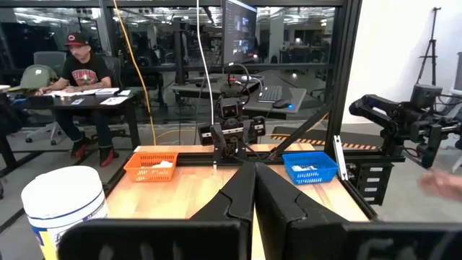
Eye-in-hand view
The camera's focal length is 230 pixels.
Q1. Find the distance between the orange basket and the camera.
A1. 75 centimetres.

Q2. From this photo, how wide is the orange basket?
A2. 17 centimetres.

